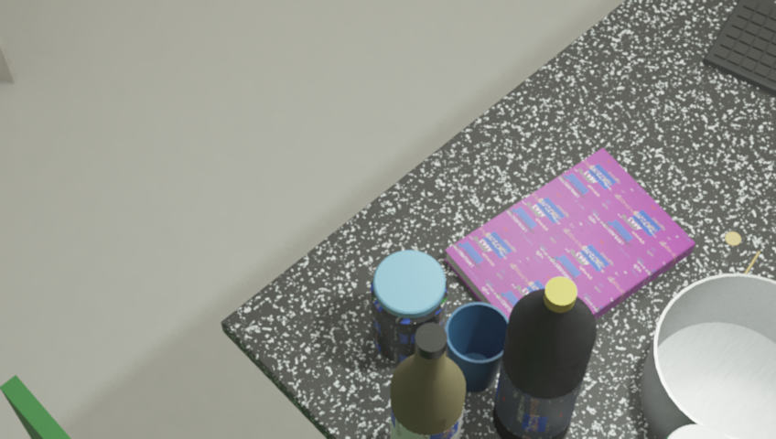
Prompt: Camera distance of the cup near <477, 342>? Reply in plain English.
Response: It's about 5.1 feet away.

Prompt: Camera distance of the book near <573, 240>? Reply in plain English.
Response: It's about 5.4 feet away.

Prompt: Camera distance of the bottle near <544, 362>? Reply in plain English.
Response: It's about 4.3 feet away.

